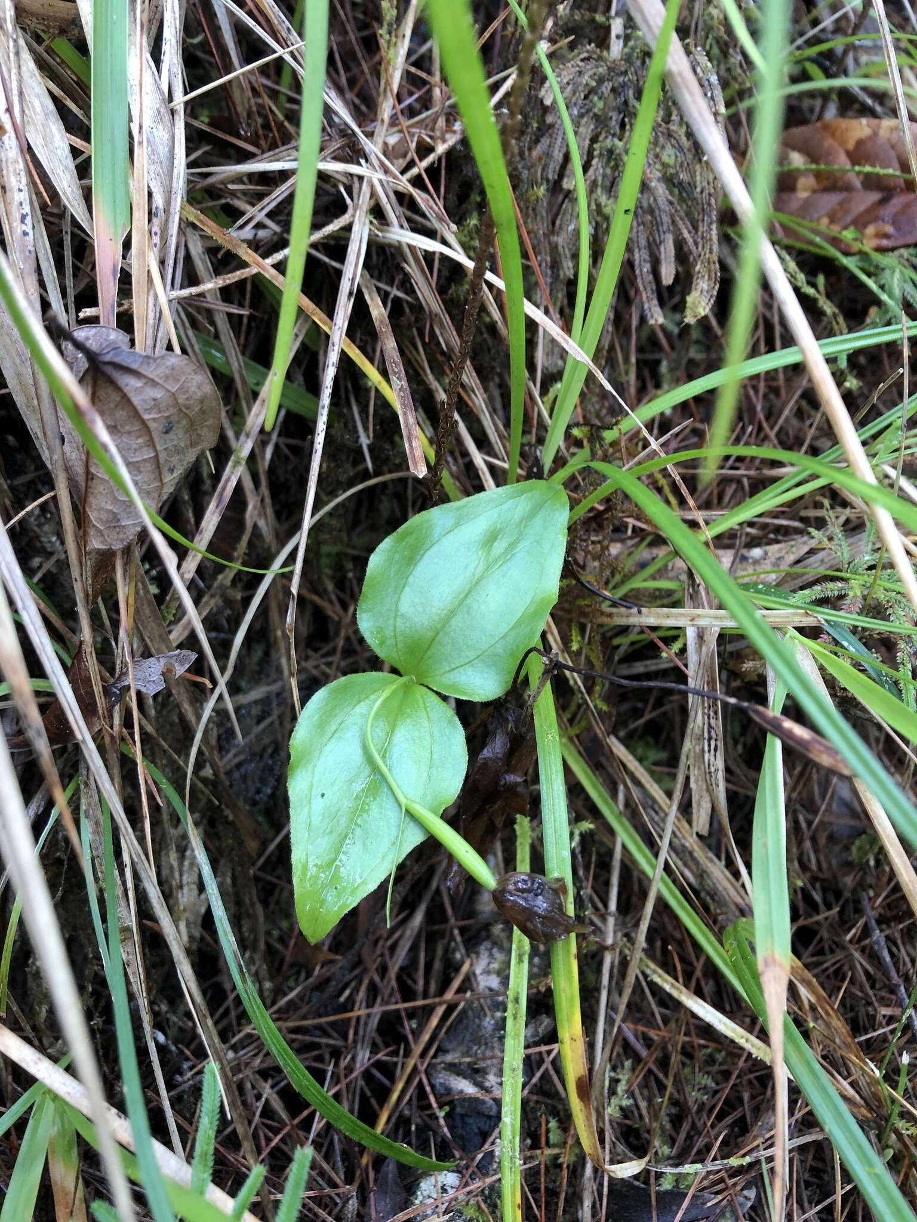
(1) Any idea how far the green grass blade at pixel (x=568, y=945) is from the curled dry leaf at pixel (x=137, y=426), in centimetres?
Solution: 15.4 cm
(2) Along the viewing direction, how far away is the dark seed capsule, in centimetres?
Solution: 22.4 cm
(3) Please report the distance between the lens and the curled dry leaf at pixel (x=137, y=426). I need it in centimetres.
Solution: 22.5 cm
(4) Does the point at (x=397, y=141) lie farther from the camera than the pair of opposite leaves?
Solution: yes
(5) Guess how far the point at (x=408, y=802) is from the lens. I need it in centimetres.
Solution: 22.1 cm
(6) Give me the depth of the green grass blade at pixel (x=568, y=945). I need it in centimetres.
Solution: 22.8 cm
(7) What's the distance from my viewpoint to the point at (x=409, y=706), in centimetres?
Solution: 23.4 cm
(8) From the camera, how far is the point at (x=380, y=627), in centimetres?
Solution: 24.2 cm
